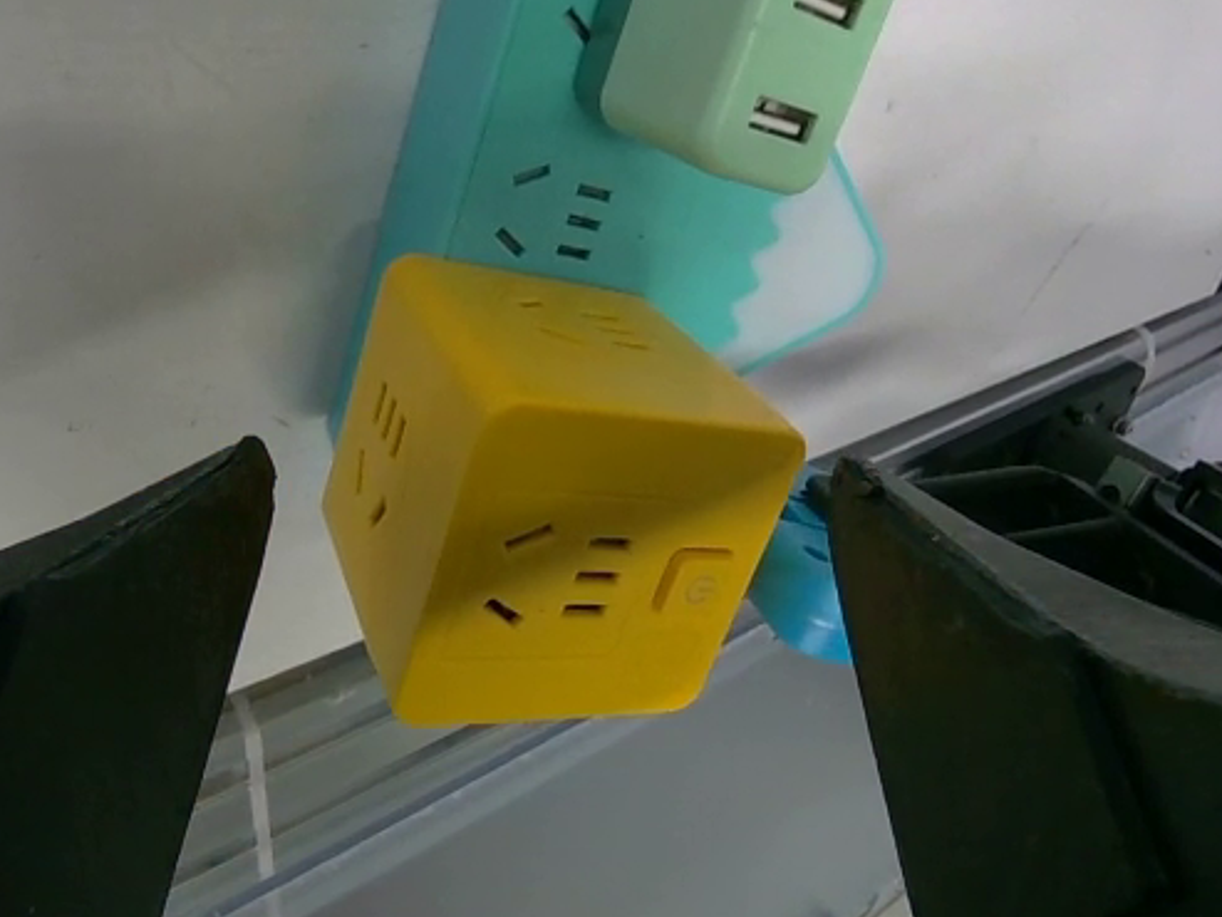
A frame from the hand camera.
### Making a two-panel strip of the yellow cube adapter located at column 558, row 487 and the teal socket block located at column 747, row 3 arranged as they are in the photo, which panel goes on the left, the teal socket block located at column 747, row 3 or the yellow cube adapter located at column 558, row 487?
The yellow cube adapter

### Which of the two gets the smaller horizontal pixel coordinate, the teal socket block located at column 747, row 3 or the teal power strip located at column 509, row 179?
The teal power strip

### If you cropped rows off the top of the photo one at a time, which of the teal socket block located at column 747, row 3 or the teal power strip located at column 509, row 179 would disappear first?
The teal socket block

